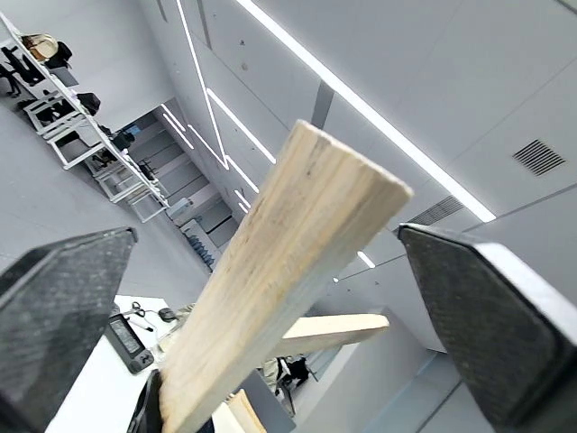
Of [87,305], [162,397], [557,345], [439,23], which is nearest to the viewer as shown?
[557,345]

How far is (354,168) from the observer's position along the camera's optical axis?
65 millimetres

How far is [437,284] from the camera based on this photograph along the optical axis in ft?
0.27

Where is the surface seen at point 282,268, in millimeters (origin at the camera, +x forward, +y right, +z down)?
(76, -1, 12)

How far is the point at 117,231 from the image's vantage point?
0.09 metres

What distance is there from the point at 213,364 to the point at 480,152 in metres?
2.14

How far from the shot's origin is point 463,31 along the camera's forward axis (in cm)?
142.5

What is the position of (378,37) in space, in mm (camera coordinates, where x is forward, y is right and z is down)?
(1788, 615, -1236)

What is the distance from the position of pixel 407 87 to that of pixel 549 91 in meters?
0.76

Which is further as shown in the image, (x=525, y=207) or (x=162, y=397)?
(x=525, y=207)

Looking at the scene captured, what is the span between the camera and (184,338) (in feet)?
0.41

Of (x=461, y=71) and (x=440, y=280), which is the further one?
(x=461, y=71)

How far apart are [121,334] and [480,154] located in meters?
2.10

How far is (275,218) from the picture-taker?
0.09m

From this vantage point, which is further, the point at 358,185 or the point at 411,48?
the point at 411,48

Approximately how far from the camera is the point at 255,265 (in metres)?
0.09

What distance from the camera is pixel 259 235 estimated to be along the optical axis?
0.298 feet

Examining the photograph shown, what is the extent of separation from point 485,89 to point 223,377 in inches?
78.14

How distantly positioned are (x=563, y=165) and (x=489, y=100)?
51.7cm

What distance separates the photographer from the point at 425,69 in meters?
1.68

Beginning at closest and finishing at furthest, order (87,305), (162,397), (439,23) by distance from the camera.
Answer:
(87,305) → (162,397) → (439,23)

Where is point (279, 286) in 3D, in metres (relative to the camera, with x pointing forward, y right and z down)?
(0.077, -0.001, 0.017)

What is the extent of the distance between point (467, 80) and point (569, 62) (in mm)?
446
